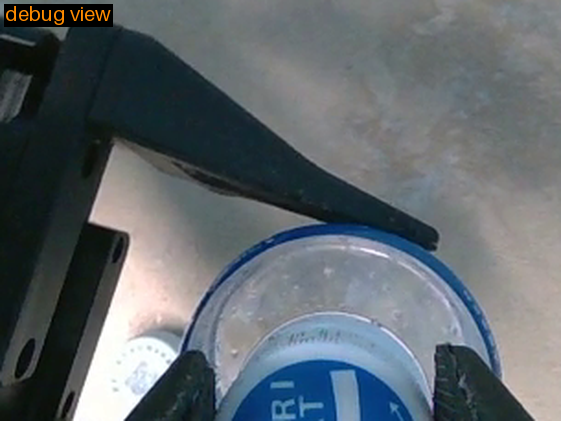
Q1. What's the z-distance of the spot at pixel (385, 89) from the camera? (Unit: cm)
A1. 25.7 cm.

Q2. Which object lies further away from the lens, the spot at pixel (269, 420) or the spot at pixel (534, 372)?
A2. The spot at pixel (534, 372).

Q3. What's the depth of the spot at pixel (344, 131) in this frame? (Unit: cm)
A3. 25.9 cm.

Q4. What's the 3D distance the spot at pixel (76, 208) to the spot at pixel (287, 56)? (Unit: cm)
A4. 13.8 cm.

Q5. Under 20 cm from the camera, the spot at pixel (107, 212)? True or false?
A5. False.

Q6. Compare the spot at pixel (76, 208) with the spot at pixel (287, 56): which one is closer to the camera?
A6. The spot at pixel (76, 208).

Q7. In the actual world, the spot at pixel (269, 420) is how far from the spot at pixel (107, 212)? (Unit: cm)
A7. 19.2 cm.

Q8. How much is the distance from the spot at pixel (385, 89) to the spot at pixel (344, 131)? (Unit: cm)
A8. 2.1 cm.

